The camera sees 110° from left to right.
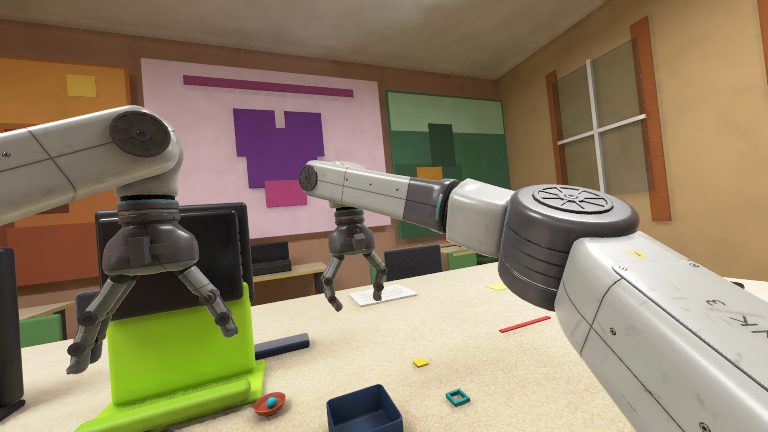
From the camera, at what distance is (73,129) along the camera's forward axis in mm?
240

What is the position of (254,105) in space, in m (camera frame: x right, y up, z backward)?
(-1.447, 1.235, -3.005)

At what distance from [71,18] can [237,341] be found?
3.79 m

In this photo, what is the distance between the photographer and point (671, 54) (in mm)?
2479

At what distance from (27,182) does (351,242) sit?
1.241 feet

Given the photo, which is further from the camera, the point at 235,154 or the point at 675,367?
the point at 235,154

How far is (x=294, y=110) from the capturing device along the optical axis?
124.18 inches

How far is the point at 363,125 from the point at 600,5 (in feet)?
9.62

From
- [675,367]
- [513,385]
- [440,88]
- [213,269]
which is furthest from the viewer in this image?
[440,88]

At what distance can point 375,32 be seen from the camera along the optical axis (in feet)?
10.02

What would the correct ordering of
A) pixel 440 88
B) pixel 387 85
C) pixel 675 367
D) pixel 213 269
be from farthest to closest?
pixel 440 88
pixel 387 85
pixel 213 269
pixel 675 367

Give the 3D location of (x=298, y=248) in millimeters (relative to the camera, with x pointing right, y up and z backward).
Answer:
(-1022, -388, -3214)

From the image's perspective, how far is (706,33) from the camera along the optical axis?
2.27 m

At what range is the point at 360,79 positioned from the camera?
3.60m

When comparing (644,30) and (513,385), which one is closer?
(513,385)

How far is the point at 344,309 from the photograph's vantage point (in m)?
1.14

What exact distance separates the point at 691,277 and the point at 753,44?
3.52 m

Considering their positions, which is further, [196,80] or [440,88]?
[440,88]

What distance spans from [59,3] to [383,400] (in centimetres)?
400.2

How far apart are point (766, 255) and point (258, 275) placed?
4.18m

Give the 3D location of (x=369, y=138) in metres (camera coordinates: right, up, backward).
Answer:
(-0.187, 0.998, -3.464)

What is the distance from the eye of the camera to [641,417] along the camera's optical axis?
144 millimetres

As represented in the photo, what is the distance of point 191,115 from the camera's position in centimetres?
278.9
